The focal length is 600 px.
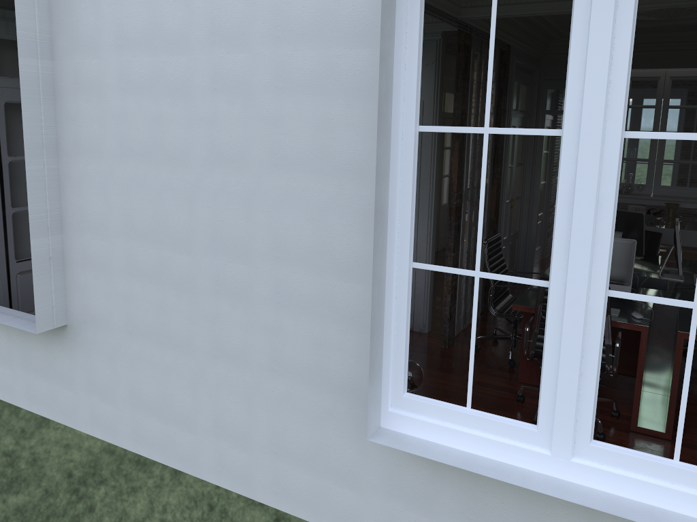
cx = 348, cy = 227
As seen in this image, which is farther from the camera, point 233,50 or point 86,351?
point 86,351

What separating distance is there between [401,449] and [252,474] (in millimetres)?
1129

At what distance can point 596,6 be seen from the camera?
1.96 metres

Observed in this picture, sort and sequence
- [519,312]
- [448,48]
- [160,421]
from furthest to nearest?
1. [448,48]
2. [519,312]
3. [160,421]

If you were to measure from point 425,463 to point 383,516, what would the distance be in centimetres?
38

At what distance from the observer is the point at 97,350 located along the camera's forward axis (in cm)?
365

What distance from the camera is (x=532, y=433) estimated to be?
2.28 metres

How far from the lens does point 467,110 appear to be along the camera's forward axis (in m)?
5.15

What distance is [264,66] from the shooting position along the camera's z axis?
2.78m

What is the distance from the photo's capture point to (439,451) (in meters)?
2.40

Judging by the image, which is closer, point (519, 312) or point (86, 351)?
point (86, 351)

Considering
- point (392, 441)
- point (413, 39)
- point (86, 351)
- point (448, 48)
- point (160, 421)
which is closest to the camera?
point (413, 39)

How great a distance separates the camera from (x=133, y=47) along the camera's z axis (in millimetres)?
3160

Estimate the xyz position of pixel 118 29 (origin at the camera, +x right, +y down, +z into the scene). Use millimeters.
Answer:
(-1221, -1050, 3195)

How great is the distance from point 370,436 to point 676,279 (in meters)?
3.72

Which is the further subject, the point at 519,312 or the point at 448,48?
the point at 448,48

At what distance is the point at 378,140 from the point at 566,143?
67cm

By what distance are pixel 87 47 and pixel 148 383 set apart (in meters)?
1.92

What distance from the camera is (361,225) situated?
2647 mm

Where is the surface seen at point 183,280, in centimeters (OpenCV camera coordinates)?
(-88, 28, 322)

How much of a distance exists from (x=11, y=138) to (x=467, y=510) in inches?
192

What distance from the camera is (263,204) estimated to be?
2889 millimetres

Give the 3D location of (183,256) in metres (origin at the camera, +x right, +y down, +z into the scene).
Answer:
(-0.87, 0.16, 3.19)
